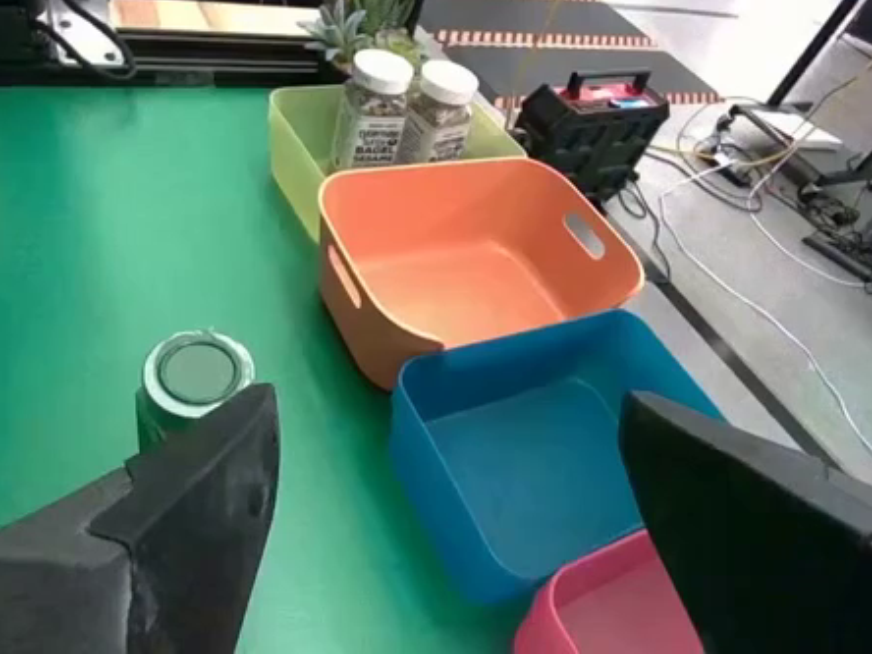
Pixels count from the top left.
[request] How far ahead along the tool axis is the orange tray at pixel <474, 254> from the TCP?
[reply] 405 millimeters.
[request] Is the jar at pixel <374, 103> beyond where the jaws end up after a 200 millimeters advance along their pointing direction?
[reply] Yes.
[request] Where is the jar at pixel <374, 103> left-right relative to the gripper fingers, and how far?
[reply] Left: 30 millimeters.
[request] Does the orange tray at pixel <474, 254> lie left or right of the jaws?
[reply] Right.
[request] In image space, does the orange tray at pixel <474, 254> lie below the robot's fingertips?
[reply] No.
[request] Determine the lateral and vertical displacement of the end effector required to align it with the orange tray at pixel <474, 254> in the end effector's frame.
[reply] Right: 50 millimeters; down: 90 millimeters.
